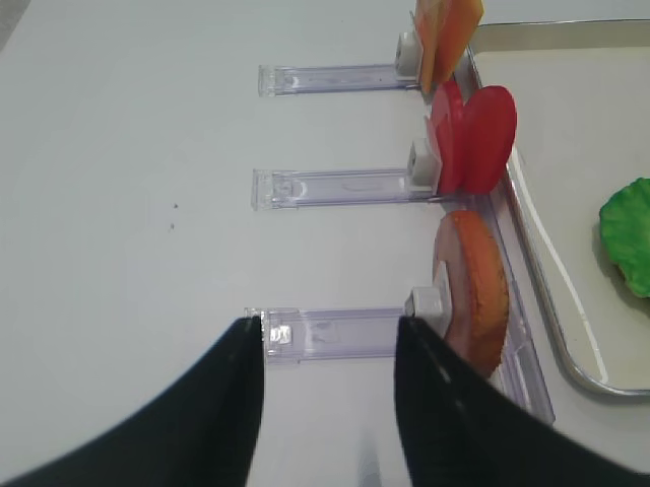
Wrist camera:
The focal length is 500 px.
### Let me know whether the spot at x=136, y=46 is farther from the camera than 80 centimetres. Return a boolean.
False

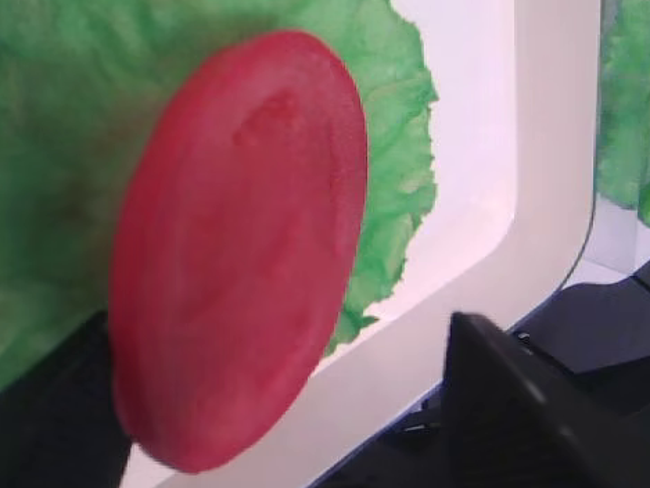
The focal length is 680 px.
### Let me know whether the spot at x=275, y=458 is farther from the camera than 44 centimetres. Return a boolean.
False

